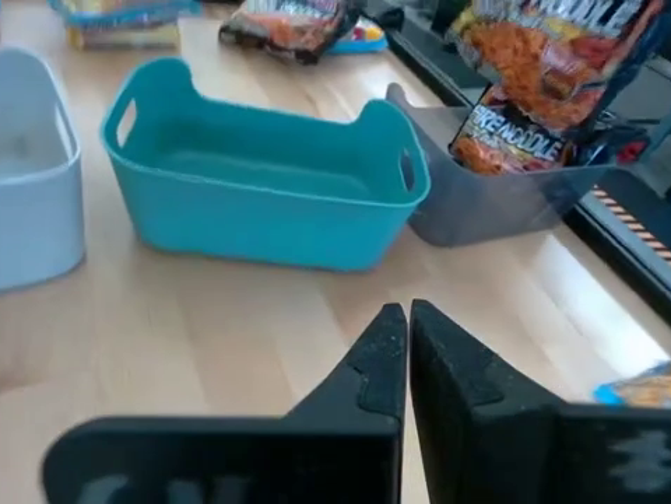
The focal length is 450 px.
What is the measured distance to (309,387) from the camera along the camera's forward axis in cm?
26.1

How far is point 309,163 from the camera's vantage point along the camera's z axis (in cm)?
39.6

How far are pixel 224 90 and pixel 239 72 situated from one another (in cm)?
5.0

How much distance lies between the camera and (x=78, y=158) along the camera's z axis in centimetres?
24.5

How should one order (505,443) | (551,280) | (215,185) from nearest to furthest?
(505,443)
(215,185)
(551,280)

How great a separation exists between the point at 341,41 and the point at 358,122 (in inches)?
11.47

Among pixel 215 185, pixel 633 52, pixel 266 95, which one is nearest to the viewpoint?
pixel 215 185

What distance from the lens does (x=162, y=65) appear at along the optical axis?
1.081ft

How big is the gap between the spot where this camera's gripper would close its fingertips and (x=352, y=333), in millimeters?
191

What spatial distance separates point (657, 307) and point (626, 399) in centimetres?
13.8

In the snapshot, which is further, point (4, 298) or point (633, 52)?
point (633, 52)

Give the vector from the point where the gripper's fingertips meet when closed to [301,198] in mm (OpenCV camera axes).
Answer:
(-35, -49, 152)

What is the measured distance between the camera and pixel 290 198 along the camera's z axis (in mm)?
260

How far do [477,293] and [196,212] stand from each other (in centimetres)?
21.6

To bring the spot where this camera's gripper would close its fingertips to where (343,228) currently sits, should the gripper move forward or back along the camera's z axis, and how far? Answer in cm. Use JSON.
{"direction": "forward", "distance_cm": 17.9}

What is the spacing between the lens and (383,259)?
1.162 feet

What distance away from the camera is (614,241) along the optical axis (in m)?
0.414

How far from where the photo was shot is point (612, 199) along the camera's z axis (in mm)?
2146

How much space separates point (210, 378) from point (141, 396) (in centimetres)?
3.5

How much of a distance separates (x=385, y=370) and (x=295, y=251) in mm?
236

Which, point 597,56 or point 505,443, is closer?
point 505,443

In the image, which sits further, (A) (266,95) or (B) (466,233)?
(A) (266,95)

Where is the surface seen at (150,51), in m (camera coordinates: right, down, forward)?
(-0.202, -0.219, 0.503)

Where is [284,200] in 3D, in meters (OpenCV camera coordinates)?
(-0.029, -0.029, 0.263)

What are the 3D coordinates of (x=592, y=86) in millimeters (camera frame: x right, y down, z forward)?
(195, -126, 333)

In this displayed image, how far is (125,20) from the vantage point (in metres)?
0.466

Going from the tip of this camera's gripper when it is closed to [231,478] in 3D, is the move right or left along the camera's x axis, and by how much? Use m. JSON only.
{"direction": "left", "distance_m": 0.025}
